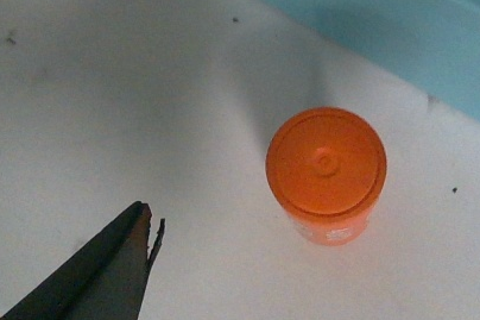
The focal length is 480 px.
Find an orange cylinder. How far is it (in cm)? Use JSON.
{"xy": [324, 160], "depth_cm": 17.9}
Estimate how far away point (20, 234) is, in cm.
26.1
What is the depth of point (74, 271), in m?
0.077
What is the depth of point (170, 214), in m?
0.256
